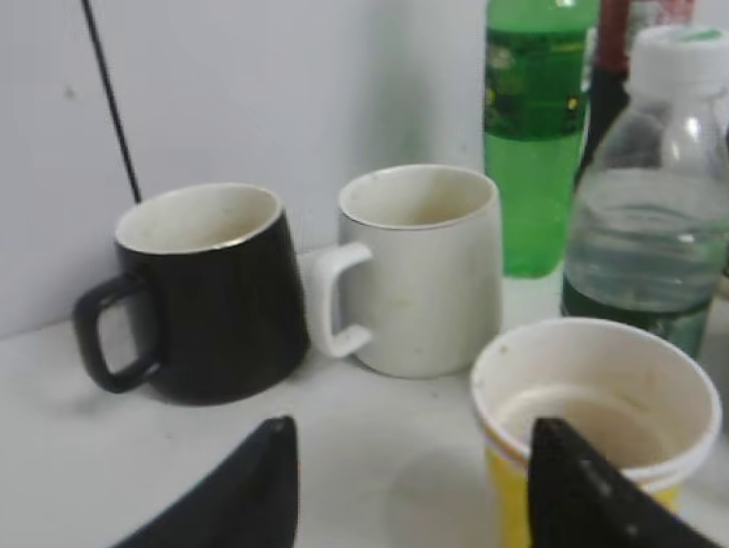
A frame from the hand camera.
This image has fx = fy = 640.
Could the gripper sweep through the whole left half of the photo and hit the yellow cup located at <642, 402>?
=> no
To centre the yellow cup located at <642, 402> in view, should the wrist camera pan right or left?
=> right
